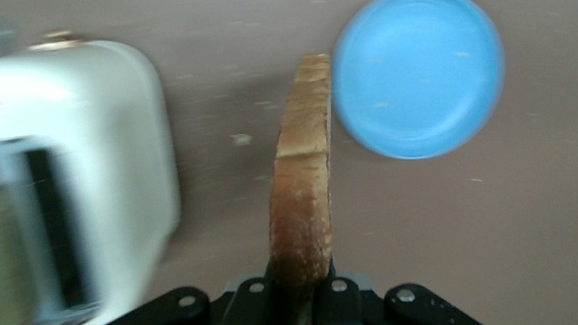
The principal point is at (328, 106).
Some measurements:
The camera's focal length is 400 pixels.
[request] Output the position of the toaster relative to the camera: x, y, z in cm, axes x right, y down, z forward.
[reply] (-16.8, 5.4, 27.4)
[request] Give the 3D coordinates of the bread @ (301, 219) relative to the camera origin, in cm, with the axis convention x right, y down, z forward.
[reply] (-0.8, 3.1, 11.0)
